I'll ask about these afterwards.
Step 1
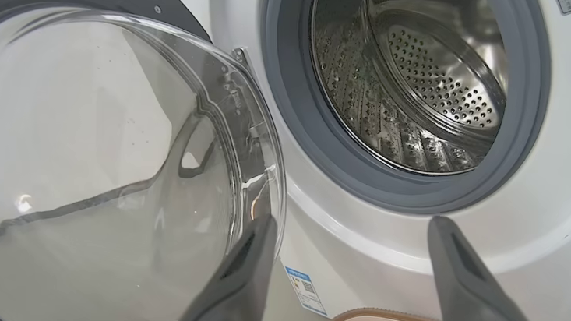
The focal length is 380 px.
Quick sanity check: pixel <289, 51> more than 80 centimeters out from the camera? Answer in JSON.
{"value": false}
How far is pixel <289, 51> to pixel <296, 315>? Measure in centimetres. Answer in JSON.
{"value_cm": 49.3}
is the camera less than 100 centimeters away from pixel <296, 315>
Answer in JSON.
{"value": true}
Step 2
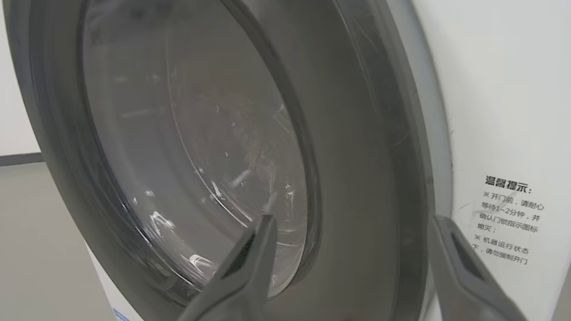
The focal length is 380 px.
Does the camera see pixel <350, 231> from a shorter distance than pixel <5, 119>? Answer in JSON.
{"value": true}
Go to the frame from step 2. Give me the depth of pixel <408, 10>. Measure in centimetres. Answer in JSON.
{"value_cm": 14.6}
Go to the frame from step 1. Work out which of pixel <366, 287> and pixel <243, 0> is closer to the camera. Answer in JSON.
{"value": "pixel <243, 0>"}
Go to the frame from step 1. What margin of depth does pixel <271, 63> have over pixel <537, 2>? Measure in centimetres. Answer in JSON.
{"value_cm": 21.8}
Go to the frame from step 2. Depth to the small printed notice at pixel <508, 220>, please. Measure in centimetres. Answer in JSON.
{"value_cm": 15.4}
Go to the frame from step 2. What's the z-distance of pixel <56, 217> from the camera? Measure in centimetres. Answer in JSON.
{"value_cm": 114.1}
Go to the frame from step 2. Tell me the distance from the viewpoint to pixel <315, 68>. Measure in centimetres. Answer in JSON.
{"value_cm": 15.3}
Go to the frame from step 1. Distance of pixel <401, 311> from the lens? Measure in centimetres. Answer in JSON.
{"value_cm": 48.9}
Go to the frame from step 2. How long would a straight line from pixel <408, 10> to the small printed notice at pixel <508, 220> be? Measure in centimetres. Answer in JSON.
{"value_cm": 9.9}
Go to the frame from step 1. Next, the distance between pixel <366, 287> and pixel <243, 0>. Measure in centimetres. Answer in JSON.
{"value_cm": 40.2}
